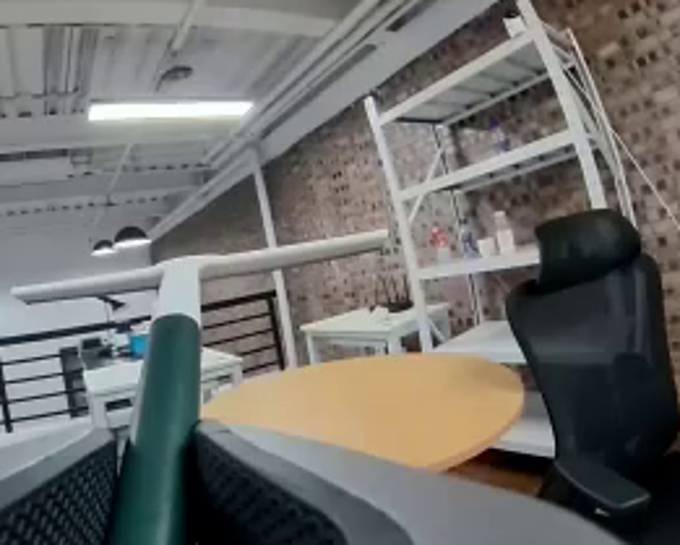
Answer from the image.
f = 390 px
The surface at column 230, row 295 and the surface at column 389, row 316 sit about 3.541 m from each other.
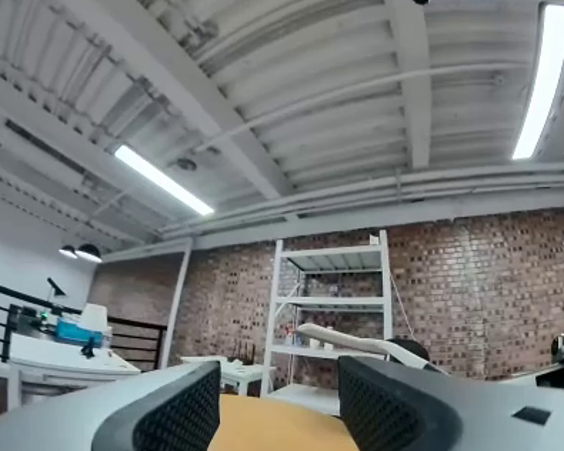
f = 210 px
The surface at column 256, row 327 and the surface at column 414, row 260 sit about 2.071 m from each other.
